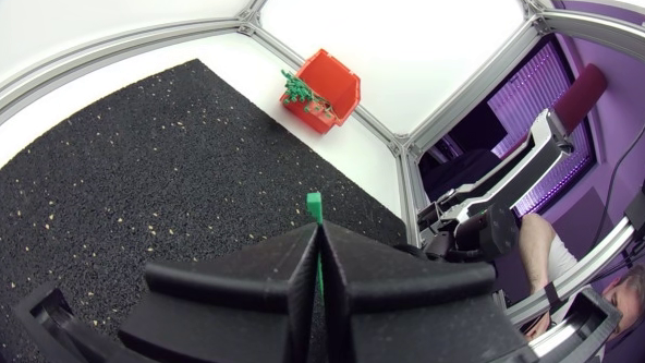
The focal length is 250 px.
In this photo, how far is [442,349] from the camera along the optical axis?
1.13 inches

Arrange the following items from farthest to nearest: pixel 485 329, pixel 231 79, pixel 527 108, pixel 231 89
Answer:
pixel 527 108, pixel 231 79, pixel 231 89, pixel 485 329

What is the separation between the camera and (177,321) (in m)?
0.03

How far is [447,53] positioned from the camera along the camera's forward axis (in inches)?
25.07

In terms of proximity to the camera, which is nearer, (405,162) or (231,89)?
(231,89)

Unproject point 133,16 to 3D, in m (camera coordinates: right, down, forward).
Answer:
(-0.351, -0.294, 0.276)

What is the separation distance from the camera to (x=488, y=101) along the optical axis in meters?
2.11

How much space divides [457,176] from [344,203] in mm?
779

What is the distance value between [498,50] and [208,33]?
2.901 ft

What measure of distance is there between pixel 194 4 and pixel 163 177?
1.493 feet

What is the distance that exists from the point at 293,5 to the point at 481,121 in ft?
5.65

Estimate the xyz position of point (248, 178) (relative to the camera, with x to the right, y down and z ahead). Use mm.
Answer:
(-103, -4, 336)

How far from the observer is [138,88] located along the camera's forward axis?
0.908 ft

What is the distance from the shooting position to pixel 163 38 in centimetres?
36.9

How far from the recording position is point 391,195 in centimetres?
61.6

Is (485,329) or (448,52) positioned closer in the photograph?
(485,329)

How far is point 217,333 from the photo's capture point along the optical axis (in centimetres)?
3.2
